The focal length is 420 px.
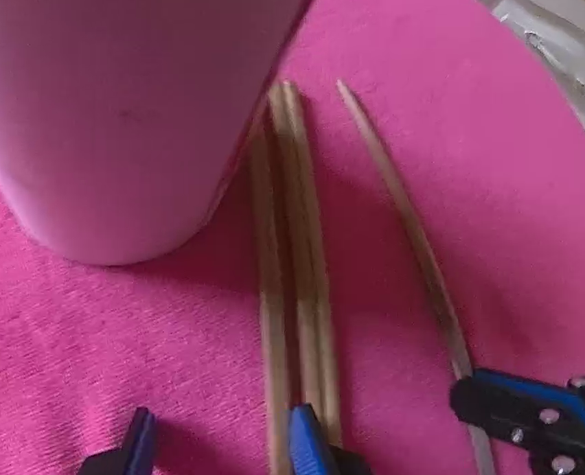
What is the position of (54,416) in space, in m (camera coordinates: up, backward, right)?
(-0.055, -0.109, -0.074)

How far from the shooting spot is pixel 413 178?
0.657ft

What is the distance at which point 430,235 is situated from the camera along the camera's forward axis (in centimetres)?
19.2

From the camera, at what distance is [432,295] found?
0.175m

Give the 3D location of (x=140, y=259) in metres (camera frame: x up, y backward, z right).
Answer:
(-0.006, -0.131, -0.049)

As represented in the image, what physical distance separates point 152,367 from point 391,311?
95 mm

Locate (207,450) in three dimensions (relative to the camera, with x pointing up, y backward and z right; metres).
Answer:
(-0.067, -0.120, -0.026)

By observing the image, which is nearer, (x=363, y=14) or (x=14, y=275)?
(x=14, y=275)

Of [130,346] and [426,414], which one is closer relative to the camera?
[130,346]

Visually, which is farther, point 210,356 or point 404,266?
point 404,266

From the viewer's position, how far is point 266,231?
15.5 centimetres

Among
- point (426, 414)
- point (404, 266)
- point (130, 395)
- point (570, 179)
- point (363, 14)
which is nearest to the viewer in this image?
point (130, 395)

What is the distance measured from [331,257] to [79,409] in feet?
0.344

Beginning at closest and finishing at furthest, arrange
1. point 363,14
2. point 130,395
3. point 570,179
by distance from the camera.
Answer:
point 130,395 < point 363,14 < point 570,179

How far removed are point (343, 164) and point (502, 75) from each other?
195 millimetres

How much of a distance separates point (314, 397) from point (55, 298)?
0.310ft

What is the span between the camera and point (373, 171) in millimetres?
191

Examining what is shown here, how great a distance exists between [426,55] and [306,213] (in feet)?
0.529

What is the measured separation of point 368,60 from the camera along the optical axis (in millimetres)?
222

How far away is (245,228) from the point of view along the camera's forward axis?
0.502 feet

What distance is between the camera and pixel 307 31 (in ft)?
0.703

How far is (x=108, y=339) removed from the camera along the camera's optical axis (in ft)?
0.403

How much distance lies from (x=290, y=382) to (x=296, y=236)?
5.3 centimetres
